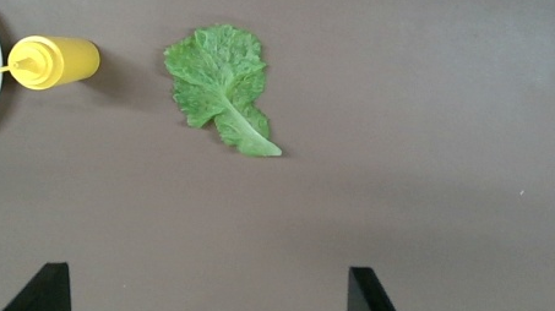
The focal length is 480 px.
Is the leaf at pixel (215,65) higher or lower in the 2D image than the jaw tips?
Higher.
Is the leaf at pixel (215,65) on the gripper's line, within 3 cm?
No.
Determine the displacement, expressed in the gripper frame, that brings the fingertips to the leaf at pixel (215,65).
1.9 cm left, 6.0 cm up and 39.0 cm forward.
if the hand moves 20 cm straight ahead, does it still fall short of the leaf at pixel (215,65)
Yes.
